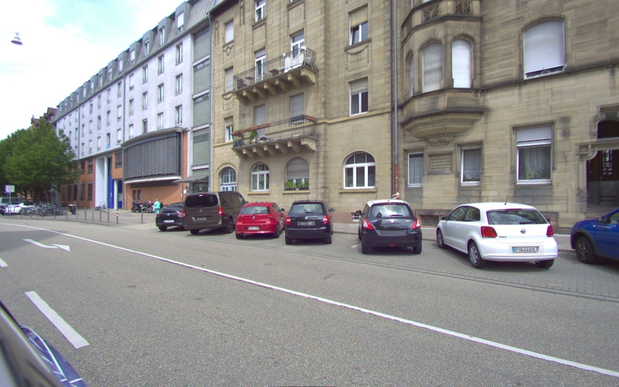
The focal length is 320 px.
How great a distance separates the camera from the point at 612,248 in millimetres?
6902

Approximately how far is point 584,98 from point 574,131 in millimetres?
1074

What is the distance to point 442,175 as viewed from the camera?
534 inches

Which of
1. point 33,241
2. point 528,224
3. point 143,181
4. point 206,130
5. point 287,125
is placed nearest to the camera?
point 528,224

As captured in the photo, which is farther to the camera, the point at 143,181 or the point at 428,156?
the point at 143,181

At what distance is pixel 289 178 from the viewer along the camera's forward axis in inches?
758

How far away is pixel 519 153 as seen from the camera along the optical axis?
1216 cm

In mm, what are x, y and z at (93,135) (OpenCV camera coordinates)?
(-29197, -7594, 44597)

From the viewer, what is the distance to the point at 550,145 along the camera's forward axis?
38.8 feet

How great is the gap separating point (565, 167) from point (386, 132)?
6.91m

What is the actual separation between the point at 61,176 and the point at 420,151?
1898 inches

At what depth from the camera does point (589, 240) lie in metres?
7.49

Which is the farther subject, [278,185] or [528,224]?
[278,185]

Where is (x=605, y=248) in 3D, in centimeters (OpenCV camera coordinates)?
(660, 119, 706)

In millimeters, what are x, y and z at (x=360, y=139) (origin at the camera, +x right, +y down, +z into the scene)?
(2801, -2589, 16235)

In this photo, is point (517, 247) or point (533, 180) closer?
point (517, 247)

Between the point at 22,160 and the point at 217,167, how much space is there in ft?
127

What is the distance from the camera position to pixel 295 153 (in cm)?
1868

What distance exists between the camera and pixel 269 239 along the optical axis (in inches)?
499

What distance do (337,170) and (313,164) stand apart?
4.52 feet

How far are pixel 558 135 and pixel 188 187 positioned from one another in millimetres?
24882

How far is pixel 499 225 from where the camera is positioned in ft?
22.8

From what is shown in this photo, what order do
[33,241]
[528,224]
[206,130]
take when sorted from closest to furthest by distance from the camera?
[528,224], [33,241], [206,130]
